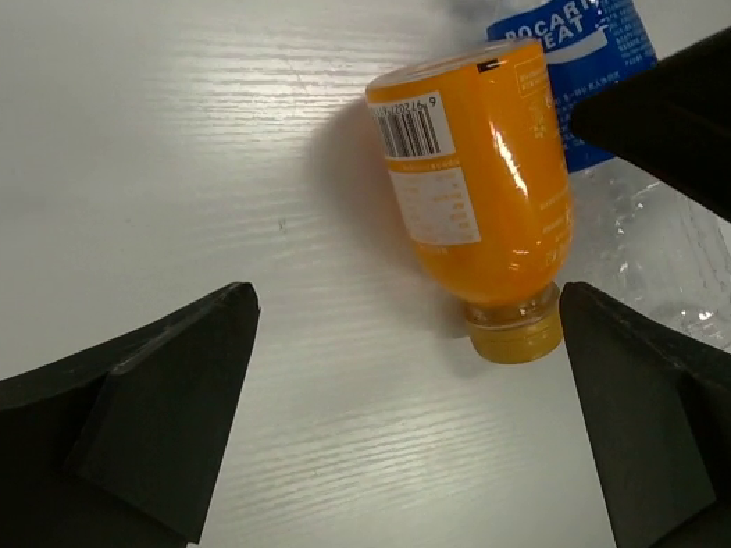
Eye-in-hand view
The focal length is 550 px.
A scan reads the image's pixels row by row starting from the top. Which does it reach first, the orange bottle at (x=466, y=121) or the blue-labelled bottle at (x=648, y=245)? the orange bottle
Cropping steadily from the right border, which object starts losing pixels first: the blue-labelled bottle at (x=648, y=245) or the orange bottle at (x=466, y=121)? the blue-labelled bottle
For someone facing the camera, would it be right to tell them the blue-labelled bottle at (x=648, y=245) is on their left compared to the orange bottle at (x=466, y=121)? yes
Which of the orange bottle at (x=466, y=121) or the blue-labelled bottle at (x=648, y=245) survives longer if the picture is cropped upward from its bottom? the orange bottle
